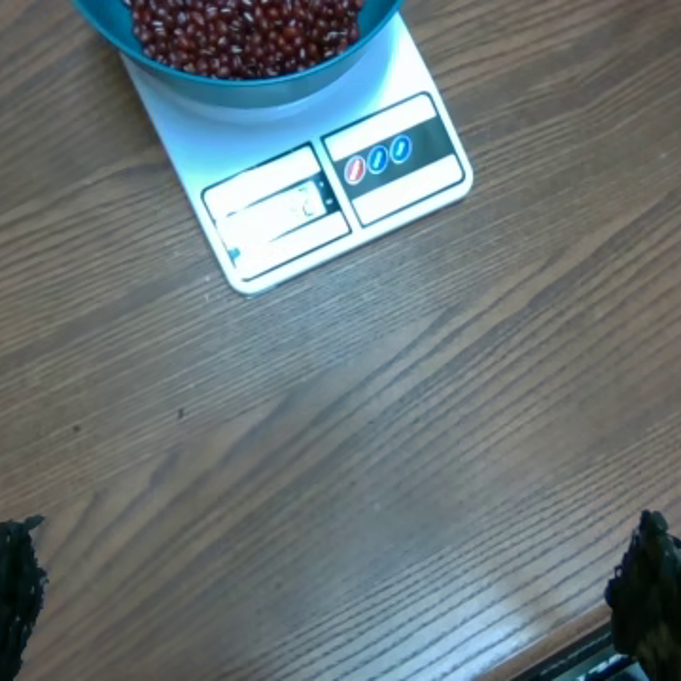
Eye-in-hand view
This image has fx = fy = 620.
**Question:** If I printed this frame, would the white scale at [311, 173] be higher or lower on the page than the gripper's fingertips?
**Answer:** higher

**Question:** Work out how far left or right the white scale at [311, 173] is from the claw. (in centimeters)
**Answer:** 1.6 centimeters left

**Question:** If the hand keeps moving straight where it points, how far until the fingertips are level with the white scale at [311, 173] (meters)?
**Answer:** 0.276 meters

